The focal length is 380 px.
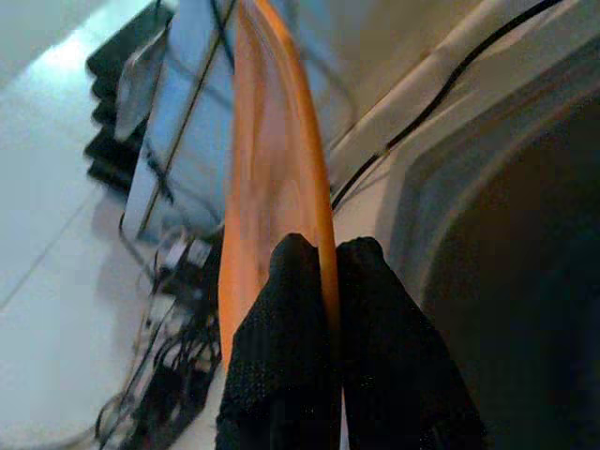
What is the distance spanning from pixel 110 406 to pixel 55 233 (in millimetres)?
351

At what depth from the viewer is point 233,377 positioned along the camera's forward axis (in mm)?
62

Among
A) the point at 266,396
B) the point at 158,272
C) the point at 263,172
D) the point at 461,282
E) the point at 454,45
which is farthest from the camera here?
the point at 158,272

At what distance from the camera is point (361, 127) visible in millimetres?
385

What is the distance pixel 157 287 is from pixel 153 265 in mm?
160

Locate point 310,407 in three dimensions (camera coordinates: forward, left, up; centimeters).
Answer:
(5.9, -0.2, -2.9)

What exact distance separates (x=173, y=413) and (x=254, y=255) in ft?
1.33

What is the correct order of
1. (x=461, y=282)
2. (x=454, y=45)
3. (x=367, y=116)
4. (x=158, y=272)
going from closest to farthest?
(x=461, y=282)
(x=454, y=45)
(x=367, y=116)
(x=158, y=272)

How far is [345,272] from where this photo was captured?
3.10 inches

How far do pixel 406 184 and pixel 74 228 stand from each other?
71.3cm

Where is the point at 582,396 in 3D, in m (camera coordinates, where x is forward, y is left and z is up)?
(0.248, -0.191, -0.114)

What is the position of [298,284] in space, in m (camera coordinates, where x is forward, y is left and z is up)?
(0.071, 0.000, -0.011)

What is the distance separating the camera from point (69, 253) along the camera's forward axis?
0.75m

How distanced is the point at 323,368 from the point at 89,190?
2.852 ft

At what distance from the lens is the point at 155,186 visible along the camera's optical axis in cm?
59.1

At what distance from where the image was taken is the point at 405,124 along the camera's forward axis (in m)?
0.35

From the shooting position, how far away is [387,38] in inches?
12.01

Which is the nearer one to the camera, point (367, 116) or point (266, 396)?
point (266, 396)

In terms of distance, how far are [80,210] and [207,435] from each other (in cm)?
56.7

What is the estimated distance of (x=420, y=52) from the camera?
12.13 inches

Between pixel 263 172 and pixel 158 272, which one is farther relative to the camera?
pixel 158 272

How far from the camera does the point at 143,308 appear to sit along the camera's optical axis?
761 mm
